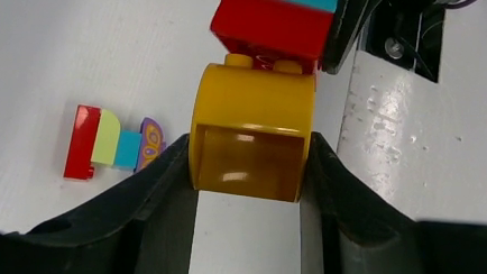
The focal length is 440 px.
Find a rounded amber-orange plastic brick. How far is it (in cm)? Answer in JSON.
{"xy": [250, 127], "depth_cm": 11.3}
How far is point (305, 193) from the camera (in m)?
0.094
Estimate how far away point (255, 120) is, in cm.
11.4
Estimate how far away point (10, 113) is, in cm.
38.8
